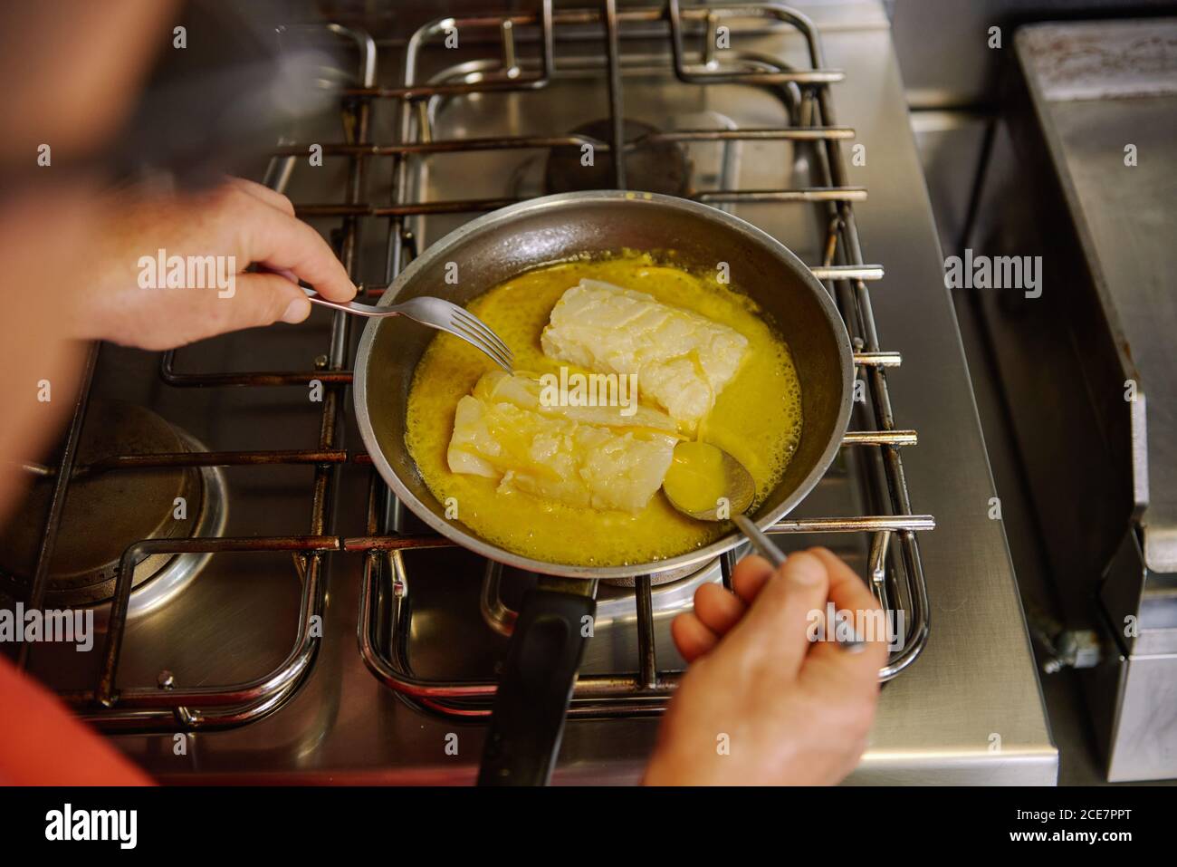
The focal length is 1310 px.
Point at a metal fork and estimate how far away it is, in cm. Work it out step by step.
Position in the image: (432, 320)
Opposite edges: (305, 286), (510, 348)
Size in the image = sqrt((510 - 305)**2 + (348 - 286)**2) = 214 px
Actual size ~ 11.2 cm
Distance = focal length * actual size / size in the image = 1310 * 11.2 / 214 = 68.6 cm
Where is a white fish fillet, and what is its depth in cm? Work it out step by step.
Position in the image: (559, 447)
Opposite edges: (454, 423), (667, 467)
Size in the image = sqrt((667 - 454)**2 + (467 - 423)**2) = 217 px
Actual size ~ 11.2 cm
Distance = focal length * actual size / size in the image = 1310 * 11.2 / 217 = 67.6 cm
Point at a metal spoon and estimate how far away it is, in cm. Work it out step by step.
Position in the image: (736, 514)
Opposite edges: (691, 443), (854, 650)
Size in the image = sqrt((854 - 691)**2 + (650 - 443)**2) = 263 px
Actual size ~ 13.0 cm
Distance = focal length * actual size / size in the image = 1310 * 13.0 / 263 = 64.8 cm
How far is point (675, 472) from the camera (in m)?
0.66
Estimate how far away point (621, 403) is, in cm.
70.3
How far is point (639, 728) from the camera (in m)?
0.63
